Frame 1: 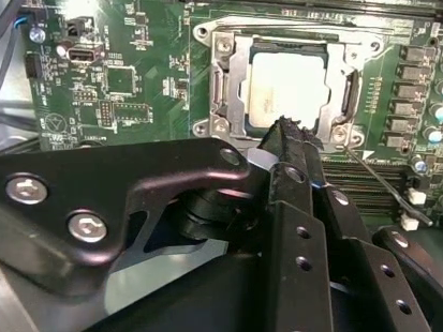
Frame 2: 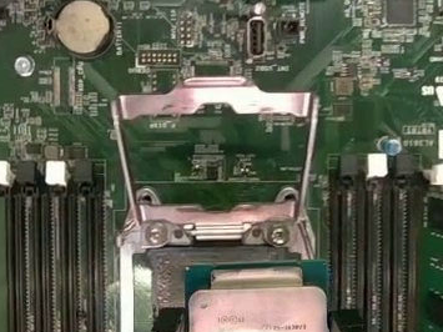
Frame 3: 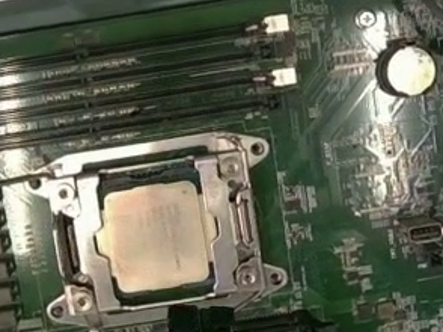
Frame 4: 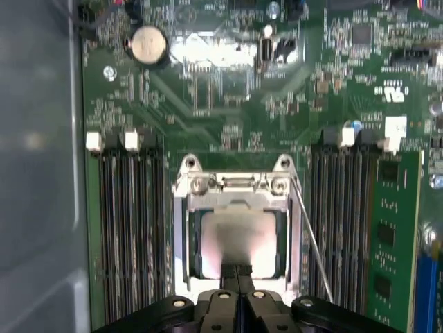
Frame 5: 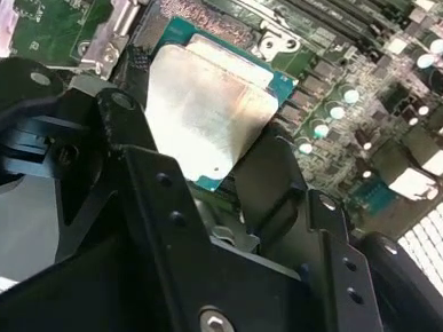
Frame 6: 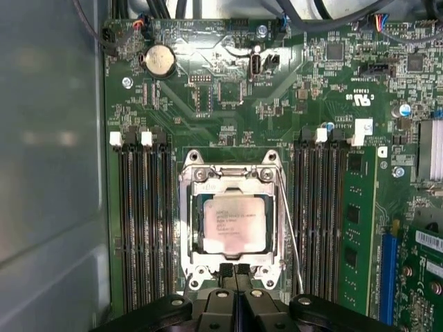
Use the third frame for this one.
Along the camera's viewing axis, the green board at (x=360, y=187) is 26 cm out.
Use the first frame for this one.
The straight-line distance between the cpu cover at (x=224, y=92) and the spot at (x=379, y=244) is 15 cm.
